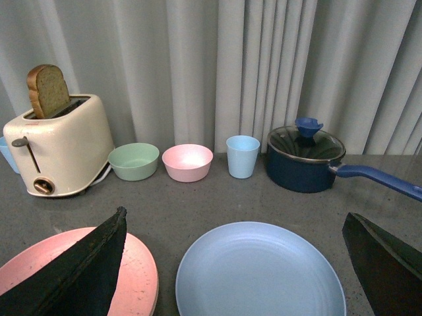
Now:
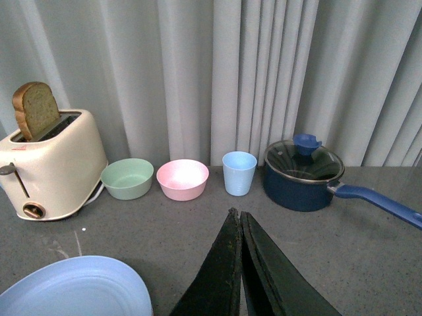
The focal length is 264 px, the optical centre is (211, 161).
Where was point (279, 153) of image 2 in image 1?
[282, 135]
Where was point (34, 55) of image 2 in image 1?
[47, 42]
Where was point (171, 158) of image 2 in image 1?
[176, 143]
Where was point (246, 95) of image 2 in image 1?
[250, 80]
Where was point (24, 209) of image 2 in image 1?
[35, 183]
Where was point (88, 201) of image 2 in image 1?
[95, 181]
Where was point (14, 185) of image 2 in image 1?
[26, 160]
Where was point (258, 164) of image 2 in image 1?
[261, 150]
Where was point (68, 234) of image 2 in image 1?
[76, 210]
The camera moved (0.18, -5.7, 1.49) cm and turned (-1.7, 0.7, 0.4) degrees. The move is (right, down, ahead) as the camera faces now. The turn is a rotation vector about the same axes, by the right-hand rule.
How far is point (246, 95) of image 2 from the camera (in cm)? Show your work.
Match in image 1: (250, 80)
Lens distortion: small
With the camera's turn undone = (250, 80) rotated by (1.7, -0.7, -0.4) degrees = (246, 71)
Disparity in y = 71 - 95 = -24 px
Pixels from centre = 71 - 161 = -90 px
Depth = (focal length · move down - pixels from centre · move ahead) / disparity = (264 · (-5.7) - (-90) · 1.49) / (-24) = (-1504.8 - (-134.1)) / (-24) = -1370.7 / (-24) = 57.1 cm
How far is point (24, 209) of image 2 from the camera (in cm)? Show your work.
Match in image 1: (35, 183)
Lens distortion: small
With the camera's turn undone = (35, 183) rotated by (1.7, -0.7, -0.4) degrees = (31, 177)
Disparity in y = 177 - 209 = -32 px
Pixels from centre = 177 - 161 = 16 px
Depth = (focal length · move down - pixels from centre · move ahead) / disparity = (264 · (-5.7) - 16 · 1.49) / (-32) = (-1504.8 - 23.84) / (-32) = -1528.64 / (-32) = 47.8 cm
